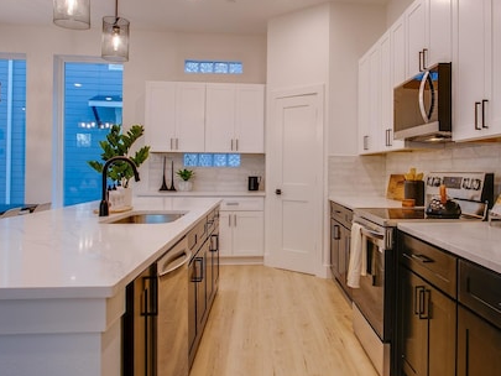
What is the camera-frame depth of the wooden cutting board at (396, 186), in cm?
389.8
